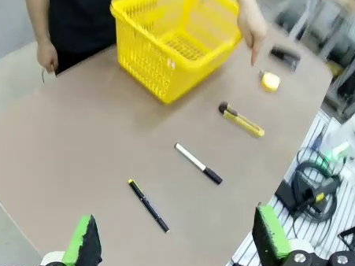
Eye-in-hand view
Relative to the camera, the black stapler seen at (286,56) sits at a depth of 971 mm.
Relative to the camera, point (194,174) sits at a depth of 641 mm.
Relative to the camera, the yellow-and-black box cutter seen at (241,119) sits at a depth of 758 mm.
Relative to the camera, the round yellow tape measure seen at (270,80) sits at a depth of 869 mm.
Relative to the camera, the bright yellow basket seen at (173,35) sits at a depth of 869 mm.
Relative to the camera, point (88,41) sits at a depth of 862 mm.
